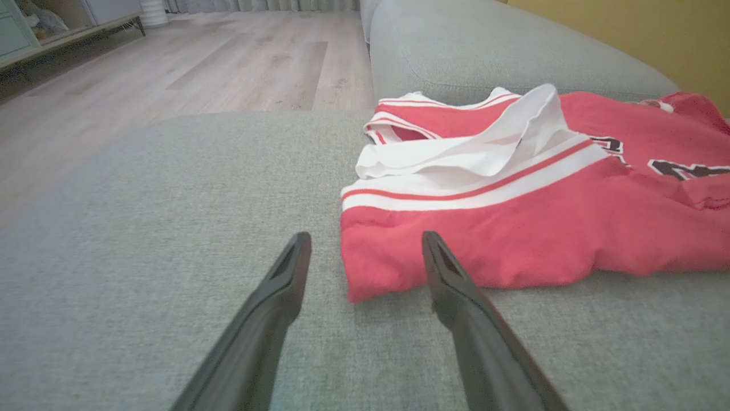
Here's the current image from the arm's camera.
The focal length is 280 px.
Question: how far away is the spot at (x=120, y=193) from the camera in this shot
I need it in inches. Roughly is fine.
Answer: 8

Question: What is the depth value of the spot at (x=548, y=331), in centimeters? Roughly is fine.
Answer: 11

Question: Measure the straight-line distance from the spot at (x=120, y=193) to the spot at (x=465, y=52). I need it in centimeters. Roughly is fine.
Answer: 56

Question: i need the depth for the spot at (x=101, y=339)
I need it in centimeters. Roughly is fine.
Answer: 11

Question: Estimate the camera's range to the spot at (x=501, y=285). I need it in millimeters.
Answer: 128

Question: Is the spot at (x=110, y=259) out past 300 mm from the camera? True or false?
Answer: false

